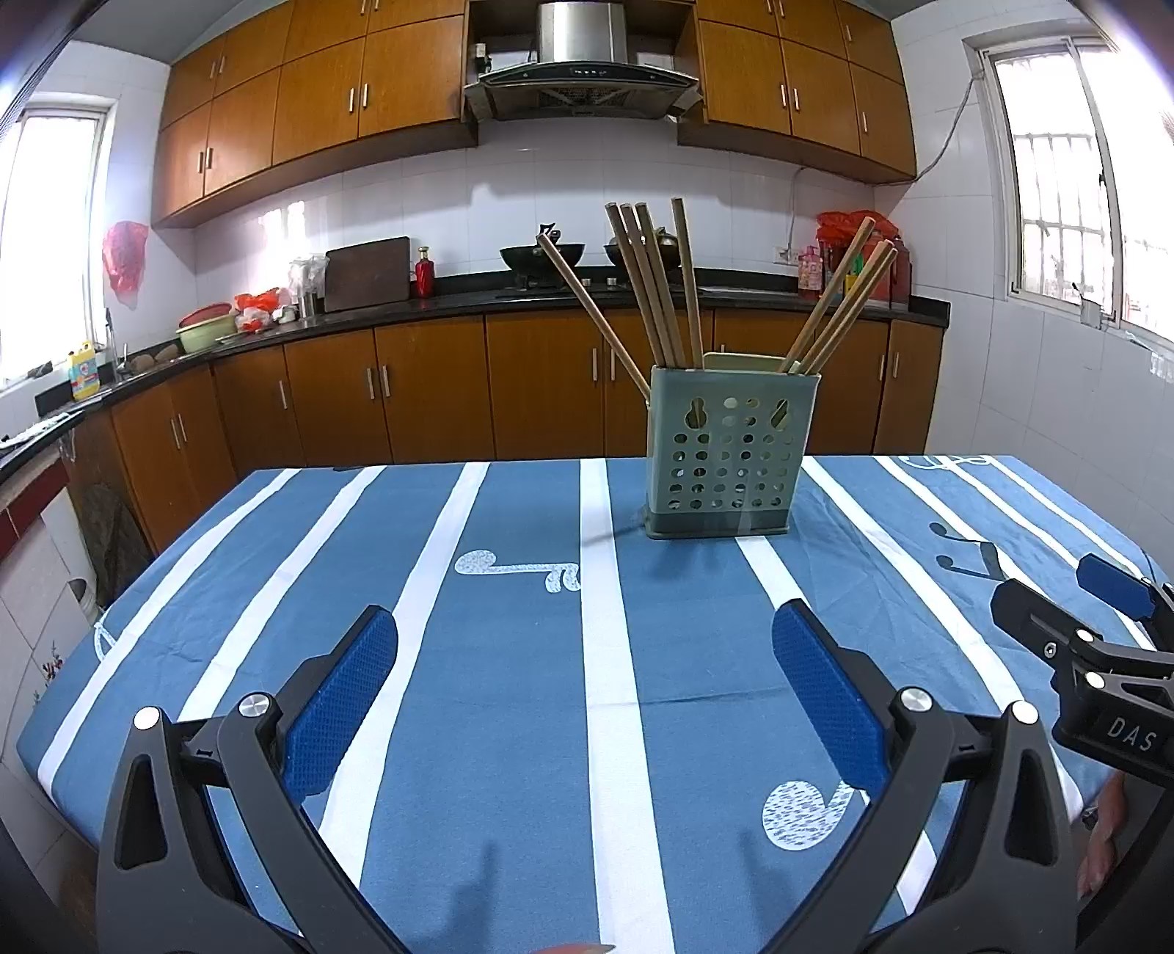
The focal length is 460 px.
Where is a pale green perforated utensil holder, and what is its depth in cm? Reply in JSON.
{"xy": [727, 435], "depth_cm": 33.4}
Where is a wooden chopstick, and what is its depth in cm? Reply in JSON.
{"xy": [585, 299], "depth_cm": 30.0}
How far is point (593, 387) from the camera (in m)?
1.479
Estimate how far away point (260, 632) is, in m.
0.253
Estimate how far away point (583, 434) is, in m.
1.550
